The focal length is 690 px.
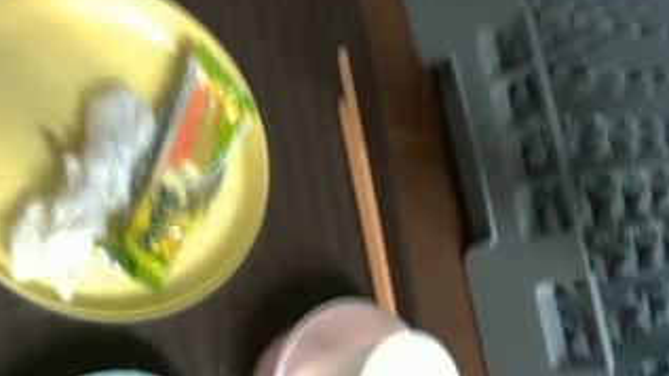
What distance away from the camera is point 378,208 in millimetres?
482

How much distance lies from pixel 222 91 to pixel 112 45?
6.5cm

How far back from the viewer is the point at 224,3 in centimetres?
45.0

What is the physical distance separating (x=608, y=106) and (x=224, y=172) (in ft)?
1.33

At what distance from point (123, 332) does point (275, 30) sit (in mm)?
225

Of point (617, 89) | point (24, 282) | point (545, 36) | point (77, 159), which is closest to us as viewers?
point (24, 282)

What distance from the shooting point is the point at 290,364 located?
369 mm

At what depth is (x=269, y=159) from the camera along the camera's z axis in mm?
440

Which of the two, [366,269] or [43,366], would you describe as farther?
[366,269]

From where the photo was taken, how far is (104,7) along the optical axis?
0.38 metres

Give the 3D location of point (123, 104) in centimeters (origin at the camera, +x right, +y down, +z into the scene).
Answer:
(-11.2, -4.3, 36.6)

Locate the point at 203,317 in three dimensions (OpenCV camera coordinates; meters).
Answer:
(-0.075, 0.074, 0.385)

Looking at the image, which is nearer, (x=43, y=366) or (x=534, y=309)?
(x=43, y=366)

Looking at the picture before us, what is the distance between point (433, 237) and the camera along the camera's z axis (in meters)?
0.52

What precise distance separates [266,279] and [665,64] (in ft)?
1.72

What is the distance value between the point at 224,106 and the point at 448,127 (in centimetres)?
21.4

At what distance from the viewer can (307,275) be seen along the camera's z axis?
1.431ft

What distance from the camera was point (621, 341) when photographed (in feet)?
1.99

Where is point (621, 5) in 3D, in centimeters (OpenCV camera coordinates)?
(28.0, -17.6, 68.8)

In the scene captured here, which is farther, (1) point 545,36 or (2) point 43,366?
(1) point 545,36

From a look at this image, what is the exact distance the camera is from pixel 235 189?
0.41 meters

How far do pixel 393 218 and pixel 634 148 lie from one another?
0.30 meters

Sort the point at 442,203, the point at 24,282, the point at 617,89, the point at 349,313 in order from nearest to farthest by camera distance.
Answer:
the point at 24,282
the point at 349,313
the point at 442,203
the point at 617,89
